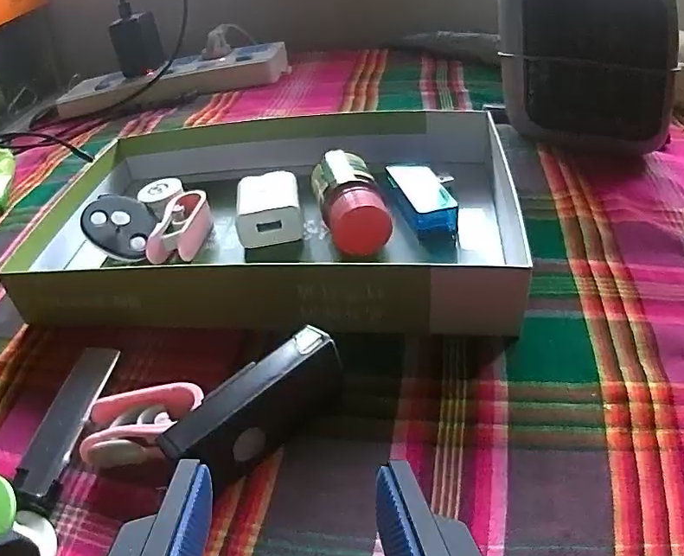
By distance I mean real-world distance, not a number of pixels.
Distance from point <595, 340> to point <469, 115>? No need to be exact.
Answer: That's roughly 16cm.
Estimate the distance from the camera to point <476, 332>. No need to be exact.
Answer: Close to 20cm.
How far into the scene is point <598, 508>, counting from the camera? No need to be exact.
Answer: I'd estimate 14cm.
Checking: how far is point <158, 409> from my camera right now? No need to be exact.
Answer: I'd estimate 18cm.
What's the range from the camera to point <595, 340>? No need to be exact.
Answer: Estimated at 20cm.
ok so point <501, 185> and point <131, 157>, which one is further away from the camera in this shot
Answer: Point <131, 157> is the more distant one.
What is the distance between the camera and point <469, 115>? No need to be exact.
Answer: 29cm.
